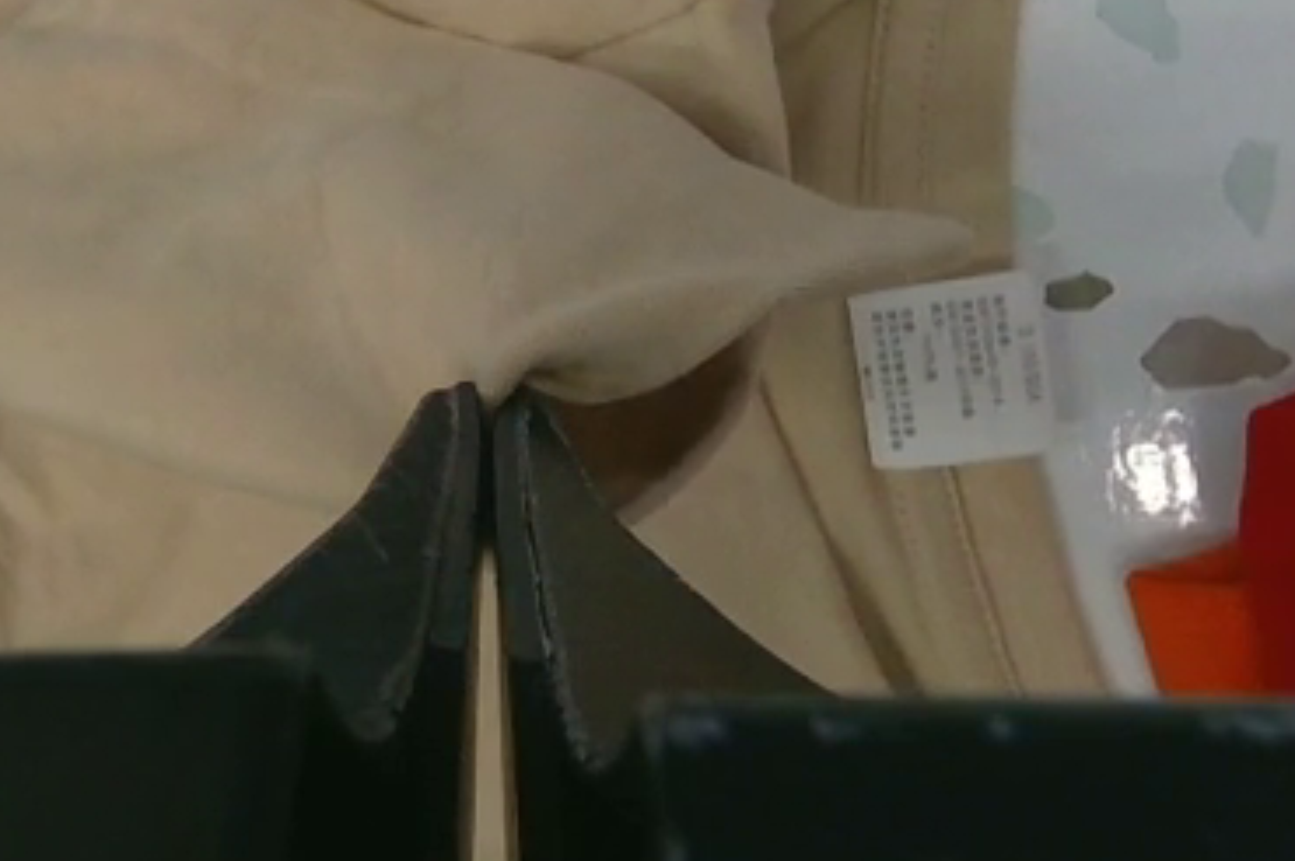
- Give your best guess for how wide the white care label is. Report lengths in centimeters. Just the number.
= 3
